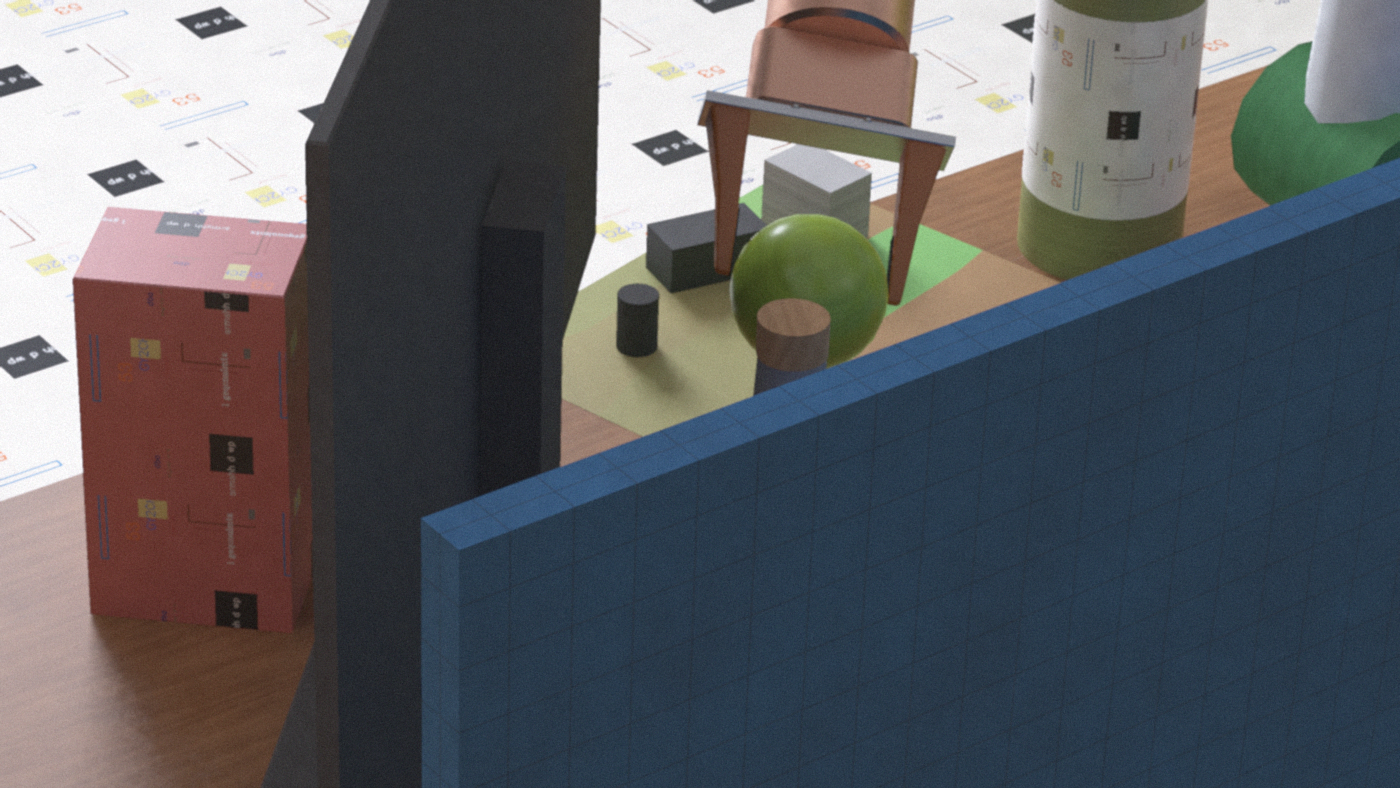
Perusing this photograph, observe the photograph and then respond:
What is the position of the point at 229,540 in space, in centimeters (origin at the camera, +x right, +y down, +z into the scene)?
(-21.2, 6.6, 188.9)

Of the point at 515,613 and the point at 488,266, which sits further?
the point at 488,266

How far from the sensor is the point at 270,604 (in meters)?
1.905

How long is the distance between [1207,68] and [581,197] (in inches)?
98.85

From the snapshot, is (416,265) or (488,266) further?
(488,266)

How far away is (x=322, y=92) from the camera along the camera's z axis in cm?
430.1

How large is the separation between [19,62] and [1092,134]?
2367 mm

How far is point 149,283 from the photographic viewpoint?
1823 mm

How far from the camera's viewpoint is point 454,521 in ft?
4.010

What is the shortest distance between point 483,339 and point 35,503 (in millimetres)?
381

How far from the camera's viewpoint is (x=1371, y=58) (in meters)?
1.952

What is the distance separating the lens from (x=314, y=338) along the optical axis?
4.539ft

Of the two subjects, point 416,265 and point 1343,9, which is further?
point 1343,9

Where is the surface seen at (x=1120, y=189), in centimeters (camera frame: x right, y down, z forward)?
(21.8, -10.6, 217.4)

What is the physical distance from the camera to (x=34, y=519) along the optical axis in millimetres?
1986

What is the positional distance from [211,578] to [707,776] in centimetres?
62.1

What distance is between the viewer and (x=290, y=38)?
14.440 feet
